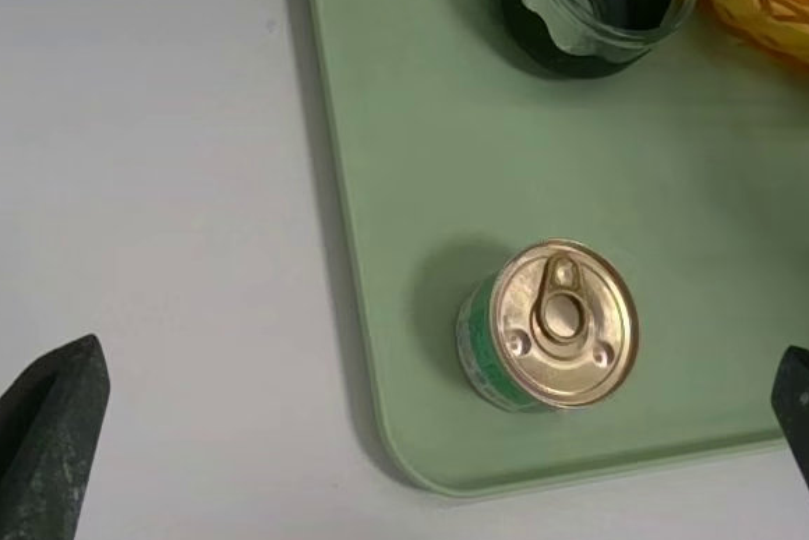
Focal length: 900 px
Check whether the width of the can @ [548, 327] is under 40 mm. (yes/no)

no

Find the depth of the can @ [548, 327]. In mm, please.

approx. 341 mm

